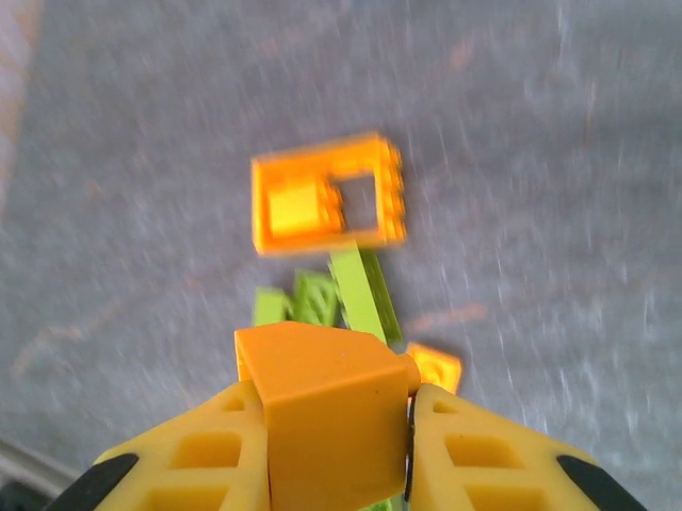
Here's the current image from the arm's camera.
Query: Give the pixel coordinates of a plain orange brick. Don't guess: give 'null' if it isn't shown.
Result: x=320, y=367
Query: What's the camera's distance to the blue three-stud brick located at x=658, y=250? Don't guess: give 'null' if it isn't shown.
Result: null
